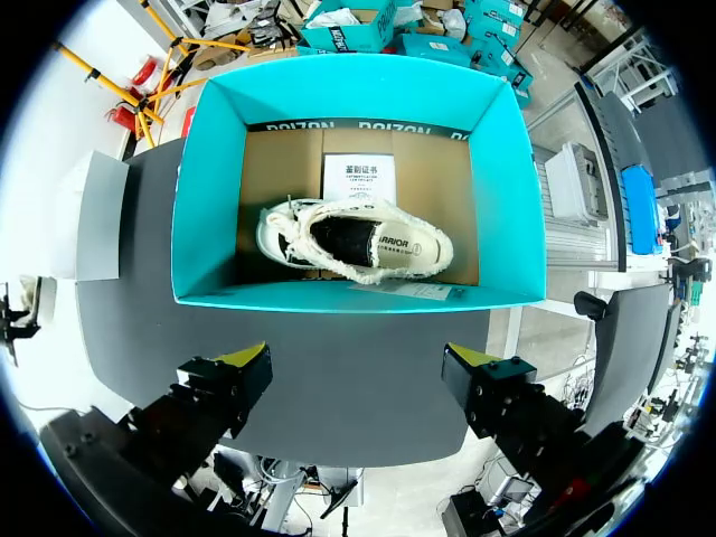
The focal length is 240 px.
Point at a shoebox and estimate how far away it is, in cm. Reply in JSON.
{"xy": [465, 178], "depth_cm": 34.0}
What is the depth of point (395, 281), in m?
0.324
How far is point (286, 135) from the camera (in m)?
0.337
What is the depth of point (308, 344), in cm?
34.9
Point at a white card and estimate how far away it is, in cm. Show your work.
Position in the image: (351, 176)
Edges: (323, 177), (395, 179)
Apparent span = sqrt((395 - 323)^2 + (179 - 177)^2) = 72 px
Real span: about 11.1 cm
Distance from the camera = focal length * real span / apparent span = 240 * 11.1 / 72 = 37.0 cm
